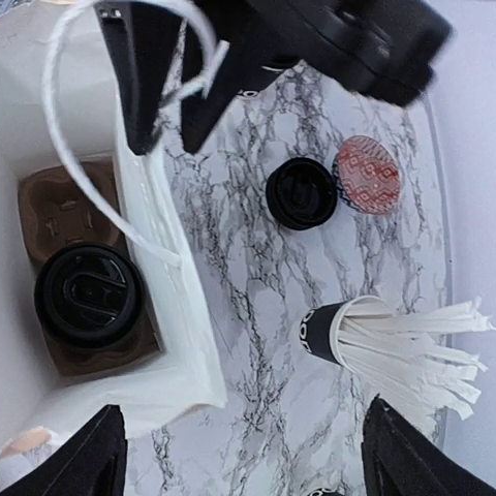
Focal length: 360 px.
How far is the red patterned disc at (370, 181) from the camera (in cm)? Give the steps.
True span ≈ 11.8 cm
Edges: (354, 135), (381, 214)
Apparent span = sqrt((381 - 354)^2 + (214 - 135)^2) = 83 px
Depth = focal length * true span / apparent span = 360 * 11.8 / 83 = 51.2 cm
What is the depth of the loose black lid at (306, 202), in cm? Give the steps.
True span ≈ 8.7 cm
Edges: (282, 165), (321, 224)
Apparent span = sqrt((321 - 282)^2 + (224 - 165)^2) = 71 px
Depth = focal length * true span / apparent span = 360 * 8.7 / 71 = 44.1 cm
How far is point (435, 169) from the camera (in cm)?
61.6
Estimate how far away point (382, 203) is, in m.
0.49
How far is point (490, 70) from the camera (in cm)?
51.7
